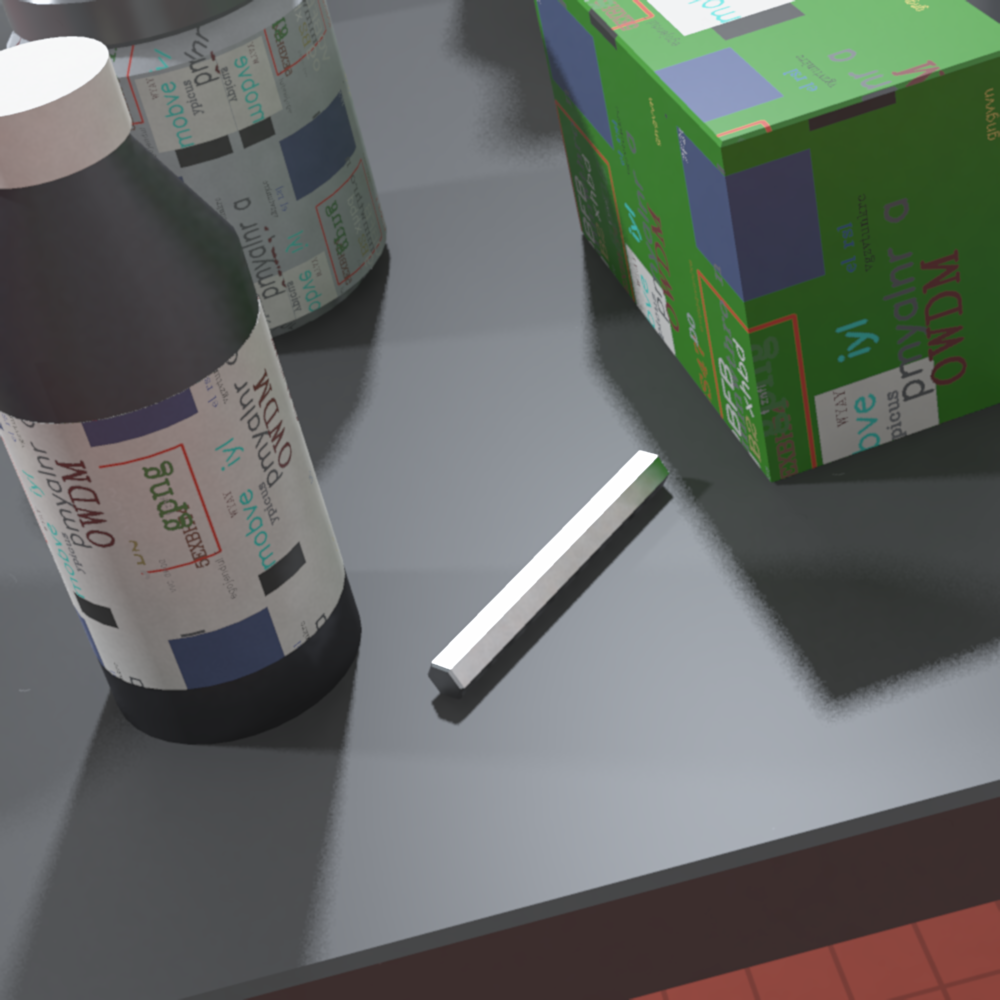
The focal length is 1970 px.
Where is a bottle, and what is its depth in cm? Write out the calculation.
Location: (156, 420)
Edge pixels: (26, 44), (248, 736)
Apparent size = √((248 - 26)² + (736 - 44)²) = 727 px
True size ≈ 13.7 cm
Depth = focal length × true size / apparent size = 1970 × 13.7 / 727 = 37.1 cm
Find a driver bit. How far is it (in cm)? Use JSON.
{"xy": [546, 576], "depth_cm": 39.8}
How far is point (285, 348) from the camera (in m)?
0.51
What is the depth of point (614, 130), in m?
0.45
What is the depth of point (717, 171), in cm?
38.0
